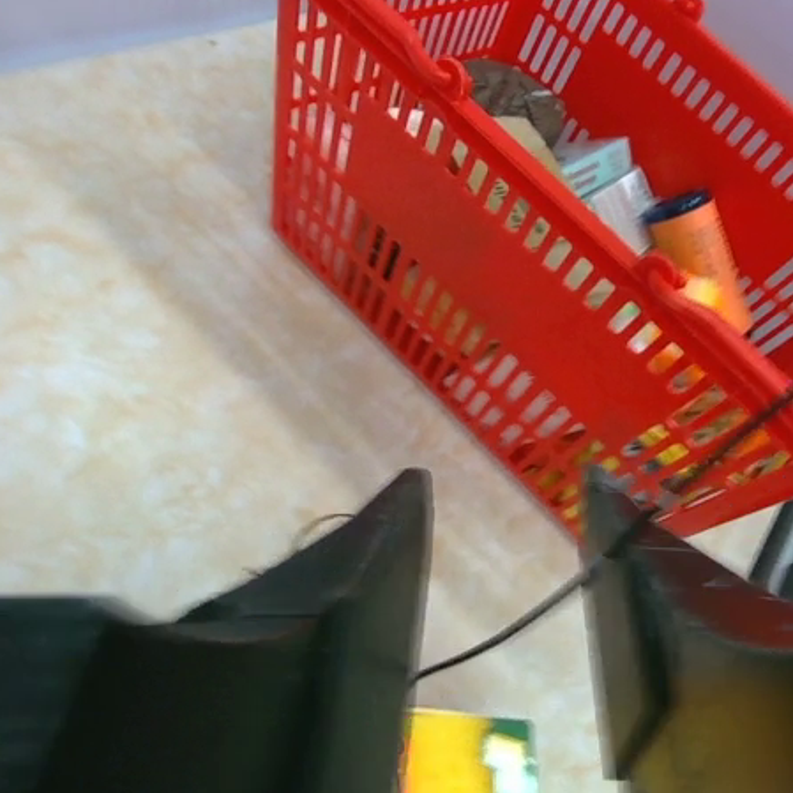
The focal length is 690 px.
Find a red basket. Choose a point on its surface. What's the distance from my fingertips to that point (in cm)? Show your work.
Where the fingertips would meet: at (502, 484), depth ≈ 14.9 cm
Red basket: at (557, 341), depth ≈ 40.8 cm
Forward = object depth − fingertip depth = 40.8 − 14.9 = 25.9 cm
Right of the fingertips ≈ 3.4 cm
Down from the fingertips ≈ -5.1 cm
Distance = √(forward² + right² + down²) = √(25.9² + 3.4² + (-5.1)²) = 26.6 cm
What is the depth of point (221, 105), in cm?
61.4
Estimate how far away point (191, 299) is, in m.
0.497
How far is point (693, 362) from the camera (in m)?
0.347
